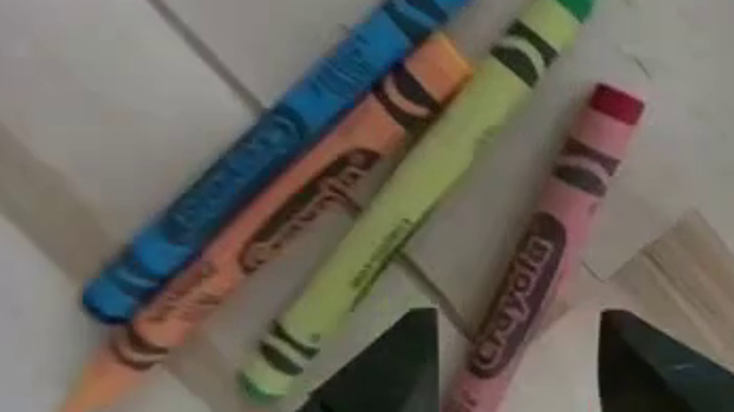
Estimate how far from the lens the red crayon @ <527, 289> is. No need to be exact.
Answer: 0.11 metres
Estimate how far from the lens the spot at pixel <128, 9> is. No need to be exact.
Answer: 0.12 metres
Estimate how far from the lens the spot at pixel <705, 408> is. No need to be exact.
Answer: 0.07 metres
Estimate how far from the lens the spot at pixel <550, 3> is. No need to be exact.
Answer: 0.10 metres
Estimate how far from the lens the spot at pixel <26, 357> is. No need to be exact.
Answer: 0.13 metres
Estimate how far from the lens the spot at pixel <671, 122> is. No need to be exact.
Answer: 0.11 metres
